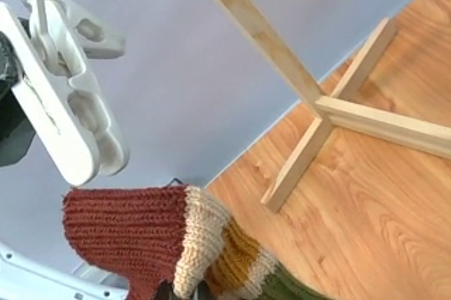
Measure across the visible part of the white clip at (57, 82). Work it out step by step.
Physical size ~ 2.2 cm
Opposite edges: (18, 102), (89, 67)
Size in pixels = sqrt((89 - 18)**2 + (102 - 67)**2) = 79 px
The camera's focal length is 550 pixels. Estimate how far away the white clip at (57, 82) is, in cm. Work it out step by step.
Depth = focal length * physical size / size in pixels = 550 * 2.2 / 79 = 15.3 cm
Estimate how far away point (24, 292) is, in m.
0.524
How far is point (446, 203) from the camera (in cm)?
52.4
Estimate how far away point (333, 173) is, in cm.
63.0
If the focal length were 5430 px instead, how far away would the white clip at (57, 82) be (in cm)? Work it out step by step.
Depth = focal length * physical size / size in pixels = 5430 * 2.2 / 79 = 151.2 cm
